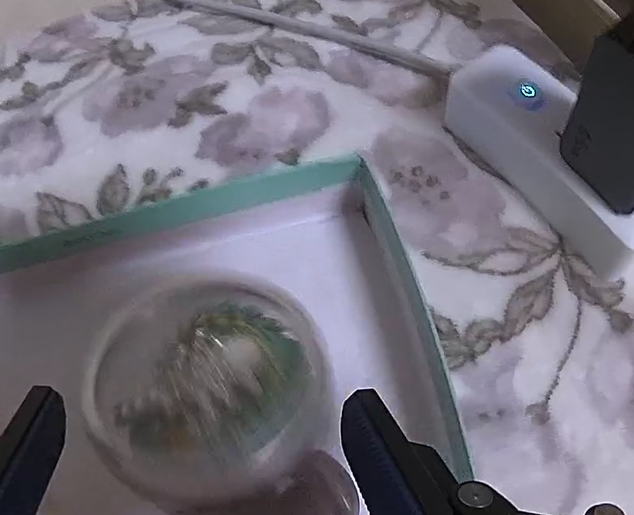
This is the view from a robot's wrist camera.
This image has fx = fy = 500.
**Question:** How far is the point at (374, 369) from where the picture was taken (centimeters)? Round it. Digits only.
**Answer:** 18

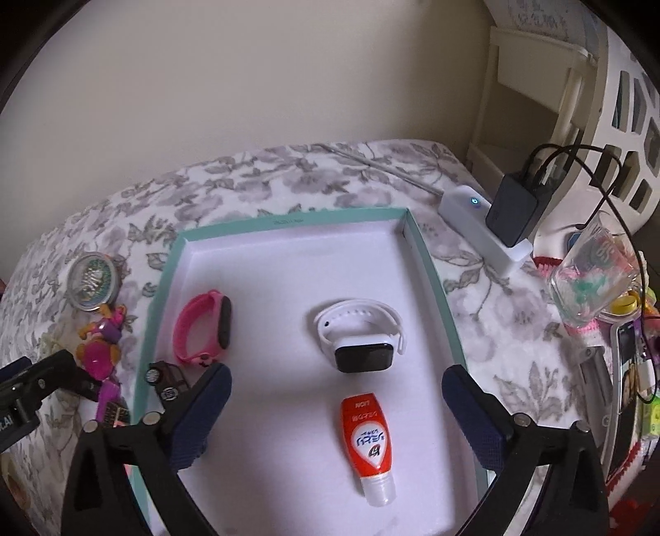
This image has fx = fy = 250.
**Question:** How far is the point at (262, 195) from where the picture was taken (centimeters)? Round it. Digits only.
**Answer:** 29

